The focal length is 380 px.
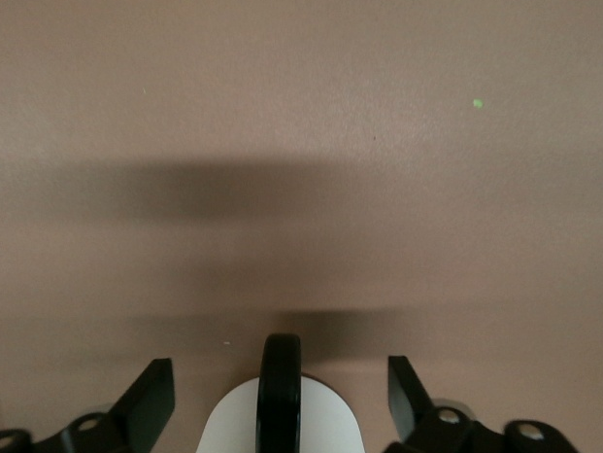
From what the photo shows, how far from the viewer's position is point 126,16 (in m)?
0.18

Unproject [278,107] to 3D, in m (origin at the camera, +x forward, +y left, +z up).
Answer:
(0.184, 0.011, 0.058)

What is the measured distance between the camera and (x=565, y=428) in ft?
0.70

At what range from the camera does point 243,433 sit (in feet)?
0.55

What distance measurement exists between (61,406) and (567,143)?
30.7cm

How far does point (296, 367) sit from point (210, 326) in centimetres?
7.1

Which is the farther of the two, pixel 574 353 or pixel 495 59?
pixel 574 353

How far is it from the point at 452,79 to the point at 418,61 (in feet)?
0.06

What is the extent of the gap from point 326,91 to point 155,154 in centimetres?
9.0

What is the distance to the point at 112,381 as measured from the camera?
0.21m

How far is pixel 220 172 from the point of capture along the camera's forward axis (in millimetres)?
190

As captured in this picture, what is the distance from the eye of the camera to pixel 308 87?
18.2 cm

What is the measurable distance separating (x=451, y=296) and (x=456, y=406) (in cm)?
6.7

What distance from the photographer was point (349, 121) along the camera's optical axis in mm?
185

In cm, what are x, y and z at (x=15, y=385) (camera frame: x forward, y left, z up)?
(20.9, 16.0, -8.9)

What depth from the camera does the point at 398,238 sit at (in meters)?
0.20

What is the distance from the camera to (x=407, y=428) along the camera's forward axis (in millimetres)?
118

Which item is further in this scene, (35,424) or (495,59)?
(35,424)

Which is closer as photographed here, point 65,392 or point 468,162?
point 468,162

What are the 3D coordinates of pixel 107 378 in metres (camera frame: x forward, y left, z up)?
(0.208, 0.108, -0.085)

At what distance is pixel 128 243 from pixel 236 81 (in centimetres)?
9.9
